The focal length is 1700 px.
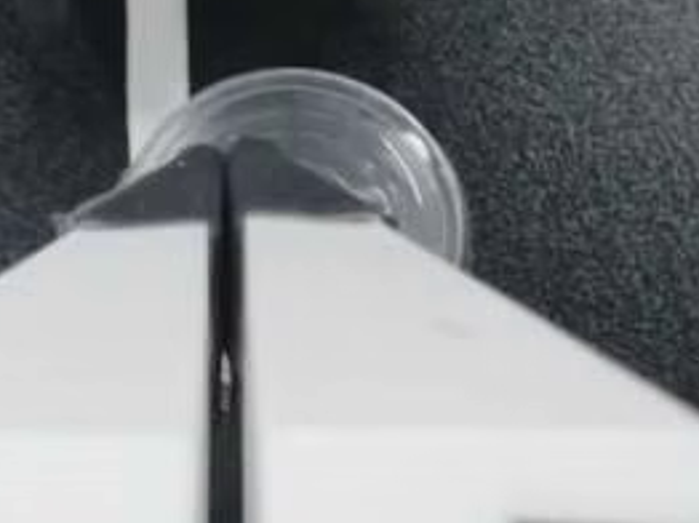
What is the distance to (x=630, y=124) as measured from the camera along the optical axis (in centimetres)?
24.3

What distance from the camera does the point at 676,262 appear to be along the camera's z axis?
238 mm

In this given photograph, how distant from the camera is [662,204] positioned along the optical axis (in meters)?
0.240

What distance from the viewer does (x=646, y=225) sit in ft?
0.785
